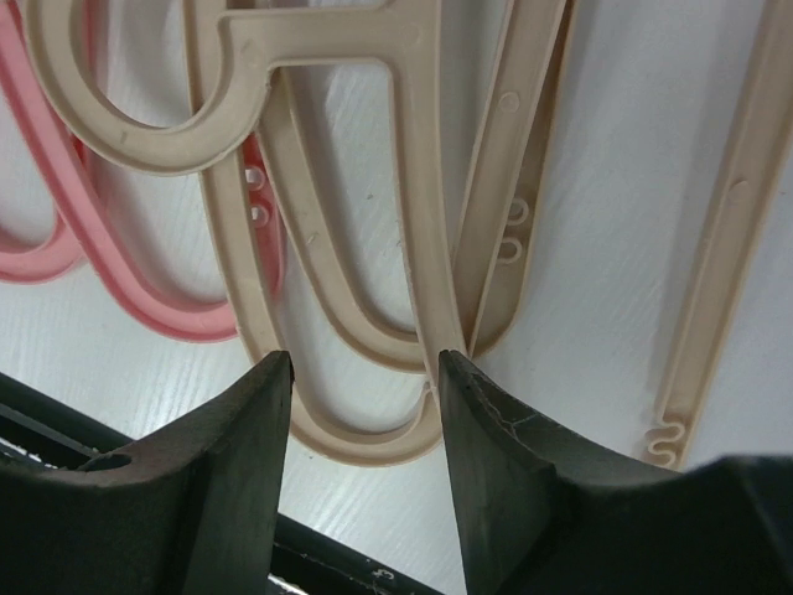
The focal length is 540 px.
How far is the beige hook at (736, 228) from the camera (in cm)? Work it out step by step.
Physical size: about 1.8 cm
Edges: (706, 218), (758, 236)
Apparent size = sqrt((758 - 706)^2 + (236 - 218)^2) = 55 px
Depth = focal length * physical size / apparent size = 540 * 1.8 / 55 = 17.7 cm
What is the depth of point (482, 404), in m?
0.101
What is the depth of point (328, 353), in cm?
23.0
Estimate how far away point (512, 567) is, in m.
0.073
